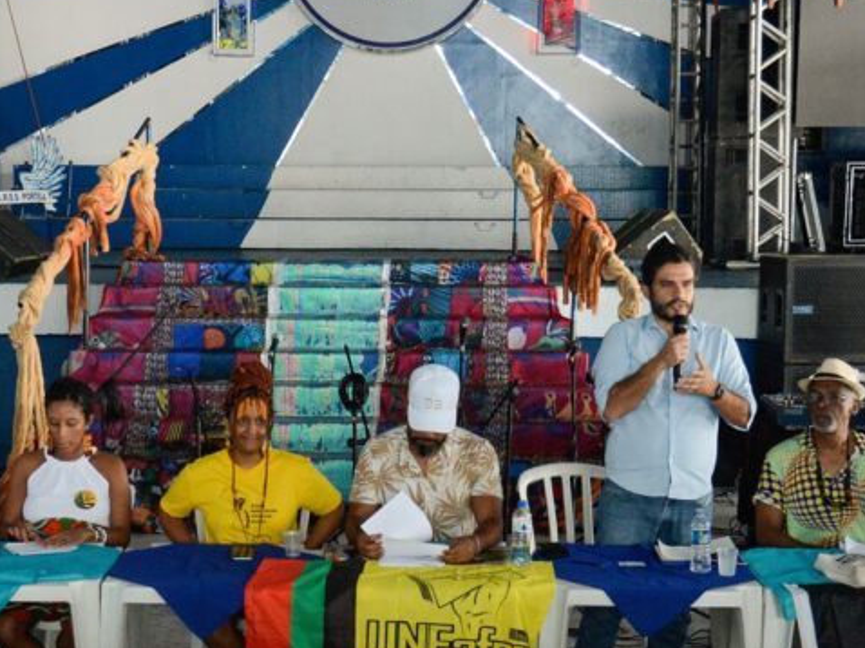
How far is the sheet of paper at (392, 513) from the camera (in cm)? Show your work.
Opposite edges: (360, 526), (432, 527)
True size ≈ 21.1 cm
Size in the image = √((432 - 360)² + (527 - 526)²) = 72 px
Focal length ≈ 1640 px
Depth = focal length × true size / size in the image = 1640 × 21.1 / 72 = 480.6 cm
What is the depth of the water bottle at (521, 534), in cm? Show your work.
Opposite edges: (521, 497), (522, 563)
True size ≈ 18.3 cm
Size in the image = √((522 - 521)² + (563 - 497)²) = 66 px
Depth = focal length × true size / size in the image = 1640 × 18.3 / 66 = 454.7 cm
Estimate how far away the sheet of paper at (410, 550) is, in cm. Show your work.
Opposite edges: (381, 546), (447, 550)
True size ≈ 18.7 cm
Size in the image = √((447 - 381)² + (550 - 546)²) = 66 px
Depth = focal length × true size / size in the image = 1640 × 18.7 / 66 = 464.7 cm
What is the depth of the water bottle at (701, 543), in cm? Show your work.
Opposite edges: (702, 504), (701, 574)
True size ≈ 19.7 cm
Size in the image = √((702 - 701)² + (574 - 504)²) = 70 px
Depth = focal length × true size / size in the image = 1640 × 19.7 / 70 = 461.5 cm
